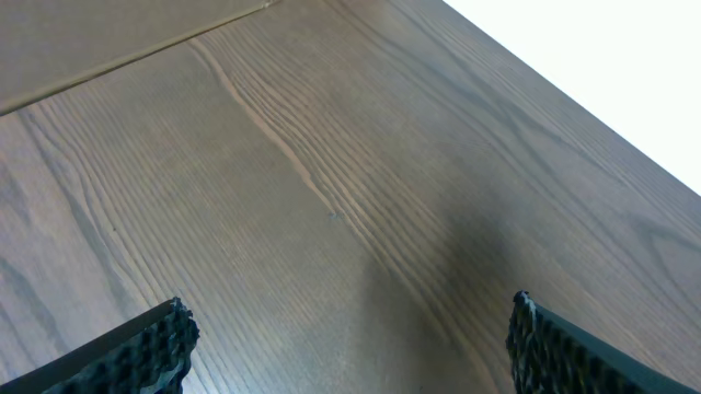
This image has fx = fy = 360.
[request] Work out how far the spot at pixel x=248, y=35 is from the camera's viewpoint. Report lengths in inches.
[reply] Around 17.5 in.
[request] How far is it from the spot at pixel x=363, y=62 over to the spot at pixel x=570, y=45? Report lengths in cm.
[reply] Around 25.6 cm.
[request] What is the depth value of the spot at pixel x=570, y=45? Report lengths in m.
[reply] Around 0.434 m.
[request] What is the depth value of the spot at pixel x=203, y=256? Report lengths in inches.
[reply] Around 12.3 in.
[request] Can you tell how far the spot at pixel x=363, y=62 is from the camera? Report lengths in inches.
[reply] Around 17.6 in.
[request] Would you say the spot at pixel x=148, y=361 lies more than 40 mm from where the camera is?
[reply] Yes.
